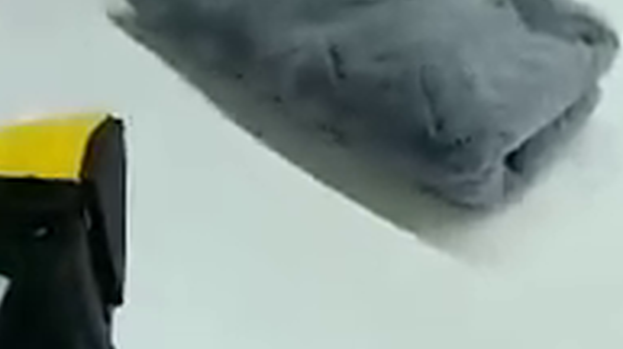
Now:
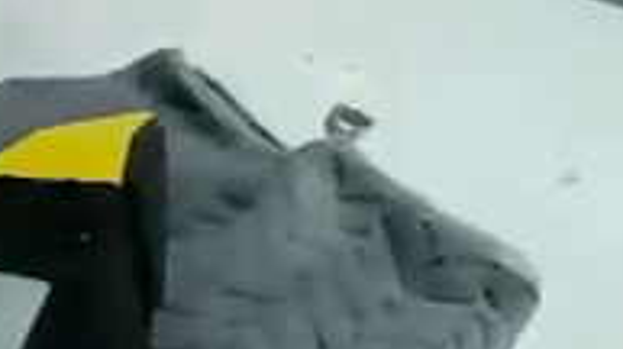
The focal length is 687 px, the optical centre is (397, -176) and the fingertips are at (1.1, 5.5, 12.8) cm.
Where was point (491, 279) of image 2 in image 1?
[585, 29]
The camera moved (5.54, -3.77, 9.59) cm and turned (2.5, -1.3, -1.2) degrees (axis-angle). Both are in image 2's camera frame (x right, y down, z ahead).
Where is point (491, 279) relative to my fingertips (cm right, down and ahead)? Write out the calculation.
Match in image 1: (585, 29)
Lens distortion: too large to triangulate
Depth by eye: about 20.6 cm
Right of the camera: about 3.4 cm
Down from the camera: about 16.4 cm
From the fingertips = (right, down, depth) - fingertips = (3.4, 16.4, 20.6) - (1.1, 5.5, 12.8) = (2.3, 10.9, 7.8) cm
Is that point where the fingertips would close? no
